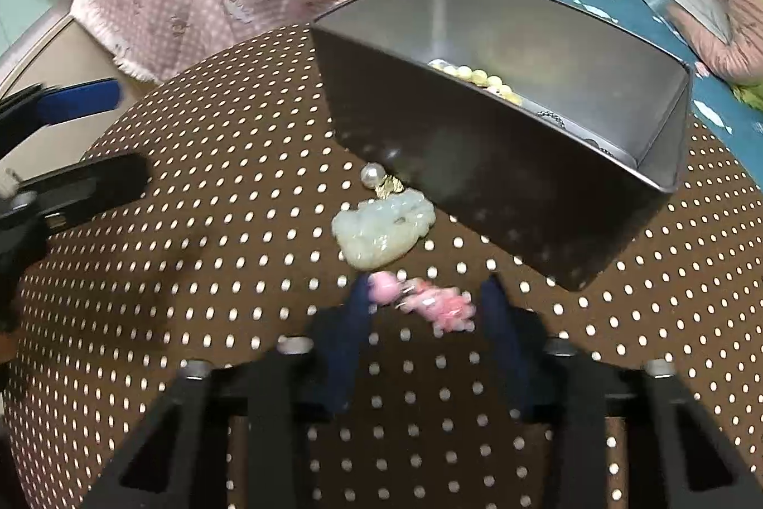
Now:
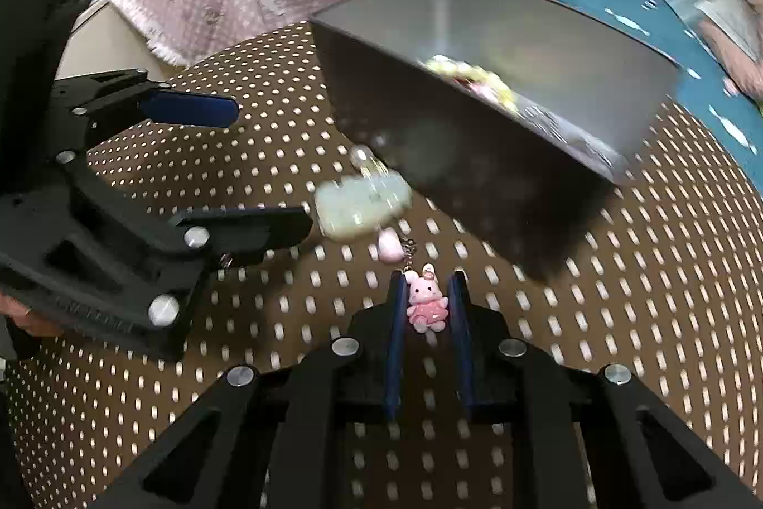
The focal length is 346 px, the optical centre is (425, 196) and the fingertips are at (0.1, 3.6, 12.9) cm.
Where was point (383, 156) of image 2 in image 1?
[395, 170]
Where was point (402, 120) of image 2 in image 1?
[418, 130]
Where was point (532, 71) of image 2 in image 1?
[531, 72]
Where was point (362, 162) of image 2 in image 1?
[374, 180]
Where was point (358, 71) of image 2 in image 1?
[366, 79]
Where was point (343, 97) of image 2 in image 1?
[347, 108]
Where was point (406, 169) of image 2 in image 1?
[423, 184]
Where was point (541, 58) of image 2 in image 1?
[540, 59]
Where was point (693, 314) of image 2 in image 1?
[707, 299]
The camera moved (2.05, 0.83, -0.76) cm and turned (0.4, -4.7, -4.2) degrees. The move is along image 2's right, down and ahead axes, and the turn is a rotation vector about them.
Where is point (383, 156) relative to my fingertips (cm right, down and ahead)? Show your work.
Same point in image 1: (395, 170)
Lens distortion: small
Corrected for the turn = (395, 170) rotated by (-0.4, 4.7, 4.2) degrees = (425, 171)
Shift in x = 425 - 383 = 42 px
Pixels from centre = 425 - 425 = 0 px
Depth = (focal length × move right - pixels from centre × move ahead) / shift = (346 × 2.05 - 0 × (-0.76)) / 42 = (709.3 - 0) / 42 = 709.3 / 42 = 16.9 cm
Right of the camera = (x - centre x) × depth / focal length = (383 - 425) × 16.9 / 346 = -2.1 cm
Down from the camera = (y - centre y) × depth / focal length = (156 - 196) × 16.9 / 346 = -2.0 cm
Offset = (right, down, depth) - fingertips = (-2.1, -2.0, 16.9) - (0.1, 3.6, 12.9) = (-2.2, -5.6, 4.0) cm
Between the fingers? no
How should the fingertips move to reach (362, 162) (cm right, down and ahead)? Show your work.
Same point in image 1: (374, 180)
Lens distortion: small
Corrected for the turn = (374, 180) rotated by (-0.4, 4.7, 4.2) degrees = (404, 180)
Shift in x = 404 - 362 = 42 px
Pixels from centre = 404 - 425 = -21 px
Depth = (focal length × move right - pixels from centre × move ahead) / shift = (346 × 2.05 - (-21) × (-0.76)) / 42 = (709.3 - 15.96) / 42 = 693.34 / 42 = 16.5 cm
Right of the camera = (x - centre x) × depth / focal length = (362 - 425) × 16.5 / 346 = -3.0 cm
Down from the camera = (y - centre y) × depth / focal length = (162 - 196) × 16.5 / 346 = -1.6 cm
Offset = (right, down, depth) - fingertips = (-3.0, -1.6, 16.5) - (0.1, 3.6, 12.9) = (-3.1, -5.2, 3.6) cm
Between the fingers? no
